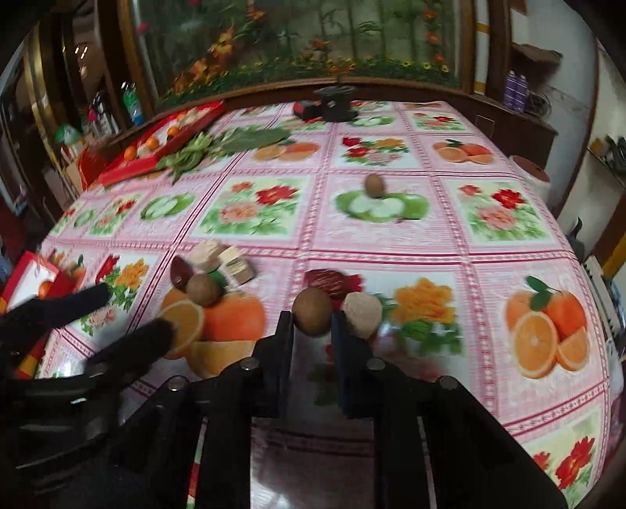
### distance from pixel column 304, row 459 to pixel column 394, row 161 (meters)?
Straight line: 0.270 meters.

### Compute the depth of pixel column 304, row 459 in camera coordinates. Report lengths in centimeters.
It's about 8.2 centimeters away.

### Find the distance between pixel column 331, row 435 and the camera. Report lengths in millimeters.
Pixel column 331, row 435 sits about 89 millimeters away.

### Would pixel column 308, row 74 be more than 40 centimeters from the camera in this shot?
yes

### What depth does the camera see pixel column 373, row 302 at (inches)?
4.9 inches from the camera.

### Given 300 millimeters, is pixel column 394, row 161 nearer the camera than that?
yes

